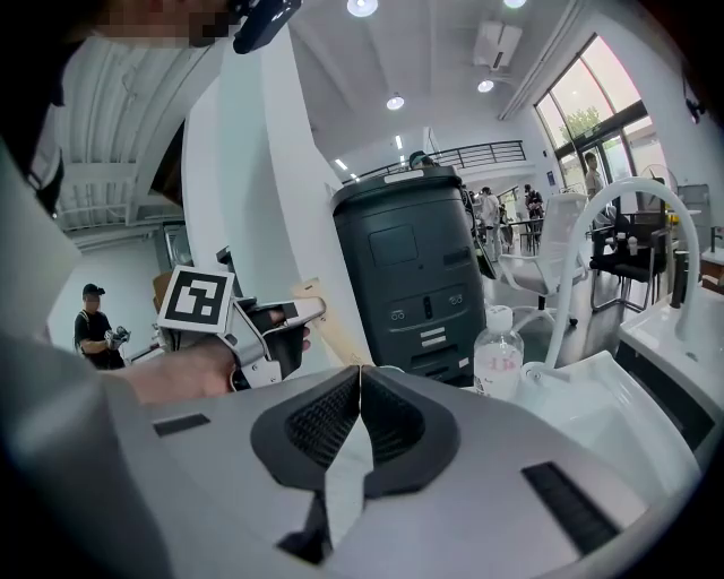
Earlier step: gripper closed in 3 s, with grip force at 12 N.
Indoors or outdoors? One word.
Indoors
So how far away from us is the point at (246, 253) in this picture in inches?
13.6 inches
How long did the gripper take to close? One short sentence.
The gripper took 3 s to close.
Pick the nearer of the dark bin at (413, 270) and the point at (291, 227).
the point at (291, 227)
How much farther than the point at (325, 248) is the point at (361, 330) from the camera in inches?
5.1 inches
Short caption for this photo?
Gripper view of a bright workspace
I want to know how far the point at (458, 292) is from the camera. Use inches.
23.0 inches
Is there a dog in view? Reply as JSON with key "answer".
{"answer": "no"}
